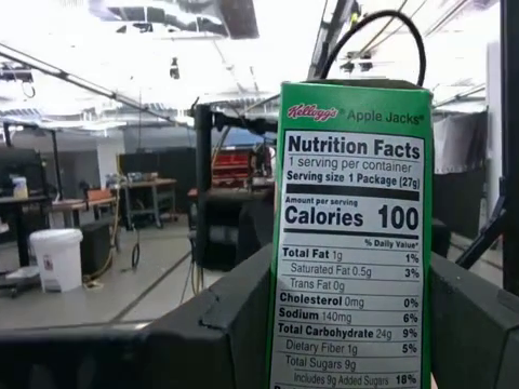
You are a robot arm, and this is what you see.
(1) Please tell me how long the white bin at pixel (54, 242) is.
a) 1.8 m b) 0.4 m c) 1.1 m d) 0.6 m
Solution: d
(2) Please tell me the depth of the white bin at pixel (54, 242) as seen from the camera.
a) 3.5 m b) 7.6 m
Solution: a
